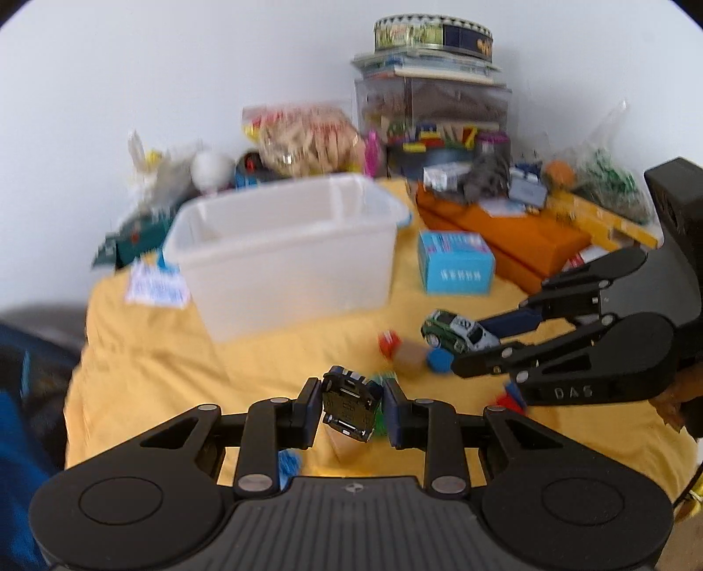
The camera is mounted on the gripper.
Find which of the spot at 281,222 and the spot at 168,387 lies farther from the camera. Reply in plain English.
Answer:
Looks like the spot at 281,222.
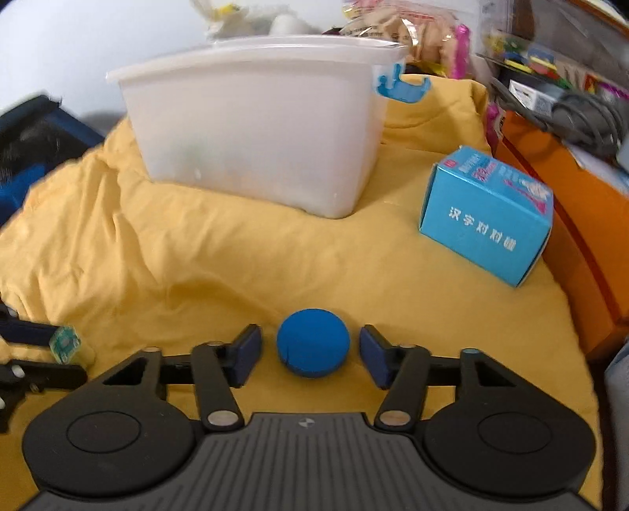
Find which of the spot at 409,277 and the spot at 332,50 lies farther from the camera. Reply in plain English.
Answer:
Looks like the spot at 409,277.
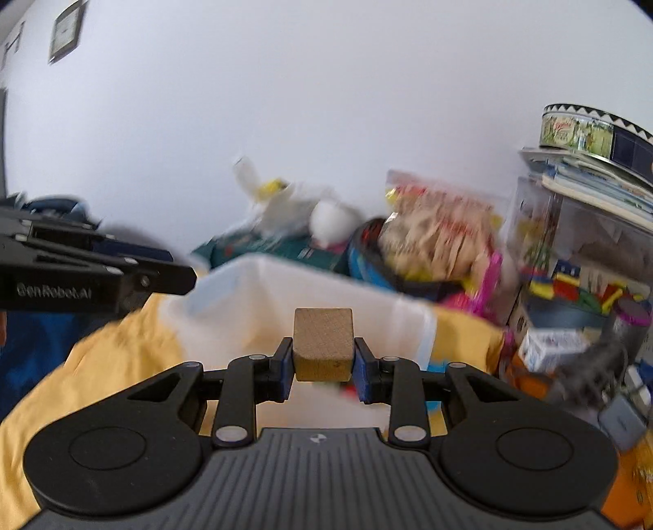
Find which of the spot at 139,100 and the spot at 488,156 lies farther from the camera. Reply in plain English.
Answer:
Looks like the spot at 139,100.
